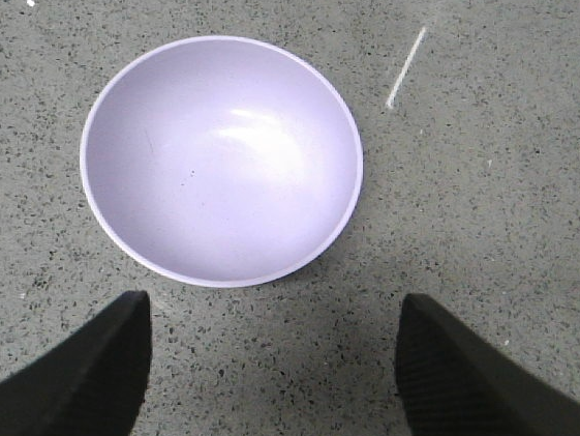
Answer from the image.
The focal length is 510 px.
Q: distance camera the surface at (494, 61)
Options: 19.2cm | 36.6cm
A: 36.6cm
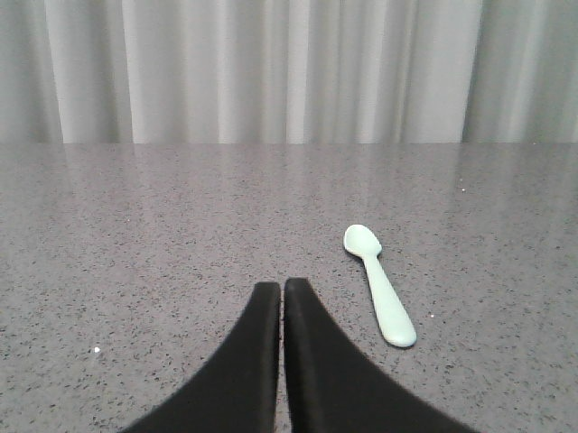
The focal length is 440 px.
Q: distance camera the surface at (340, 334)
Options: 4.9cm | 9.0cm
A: 9.0cm
